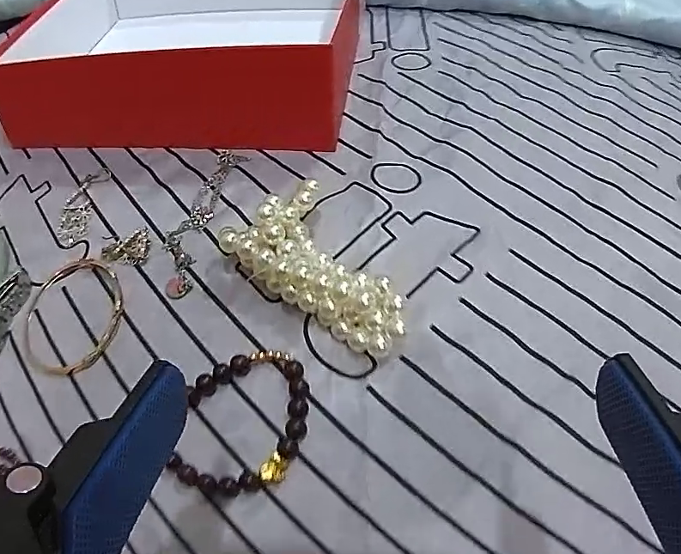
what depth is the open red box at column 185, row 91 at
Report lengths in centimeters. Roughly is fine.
Approximately 26cm.
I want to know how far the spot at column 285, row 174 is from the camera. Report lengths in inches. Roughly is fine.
Approximately 11in.
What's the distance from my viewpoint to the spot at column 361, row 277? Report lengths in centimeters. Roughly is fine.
Approximately 21cm.
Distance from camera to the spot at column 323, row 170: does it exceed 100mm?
Yep.
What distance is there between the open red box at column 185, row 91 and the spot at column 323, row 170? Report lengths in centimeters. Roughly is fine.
Approximately 8cm.
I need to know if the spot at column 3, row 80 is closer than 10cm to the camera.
Nope.
